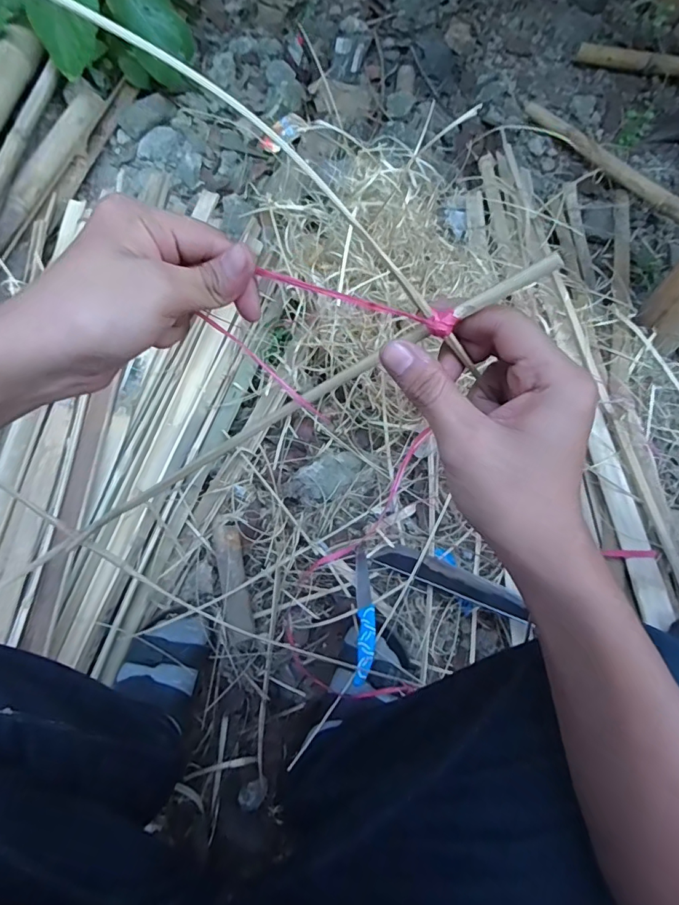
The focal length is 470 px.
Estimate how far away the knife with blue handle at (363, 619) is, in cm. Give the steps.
Opposite edges: (364, 551), (361, 686)
Physical size ≈ 18.1 cm
Size in the image = sqrt((364 - 361)^2 + (686 - 551)^2) = 135 px
Distance from the camera = focal length * physical size / size in the image = 470 * 18.1 / 135 = 63.0 cm
